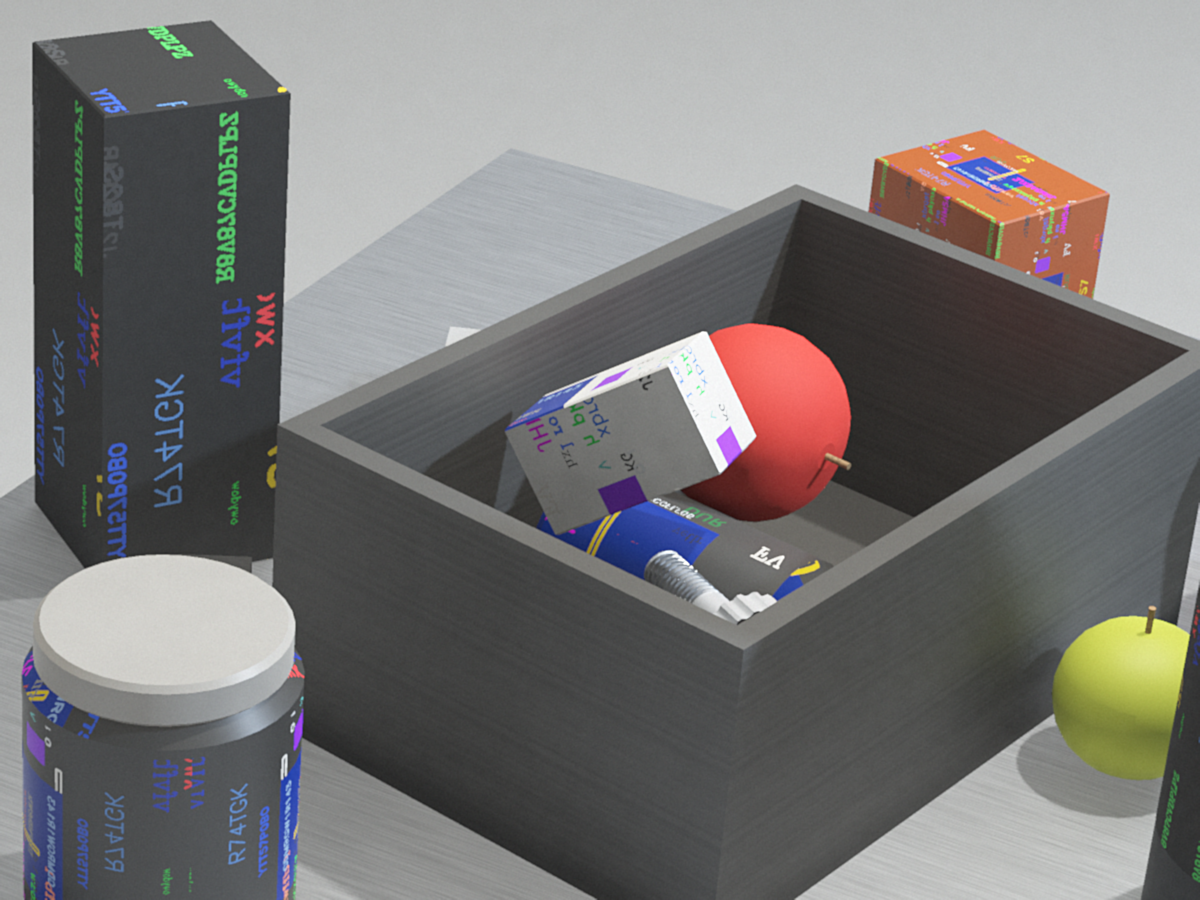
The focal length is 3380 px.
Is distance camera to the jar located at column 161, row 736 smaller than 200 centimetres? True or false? true
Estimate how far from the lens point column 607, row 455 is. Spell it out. one hundred nineteen centimetres
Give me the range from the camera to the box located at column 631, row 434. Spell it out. one hundred nineteen centimetres
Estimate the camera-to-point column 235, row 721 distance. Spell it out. one hundred four centimetres
